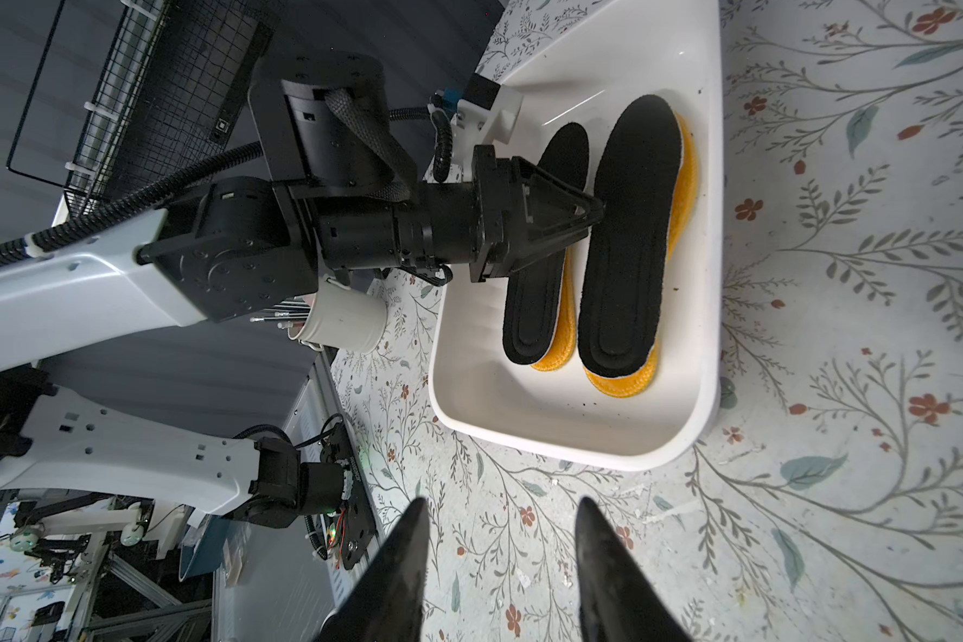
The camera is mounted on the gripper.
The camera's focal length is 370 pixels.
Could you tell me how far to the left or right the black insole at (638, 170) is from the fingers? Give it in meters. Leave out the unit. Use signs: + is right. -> 0.108
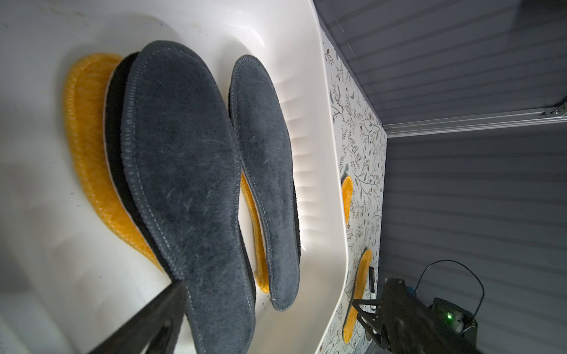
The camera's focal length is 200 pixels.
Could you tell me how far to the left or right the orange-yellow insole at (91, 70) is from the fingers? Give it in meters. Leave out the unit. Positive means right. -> -0.115
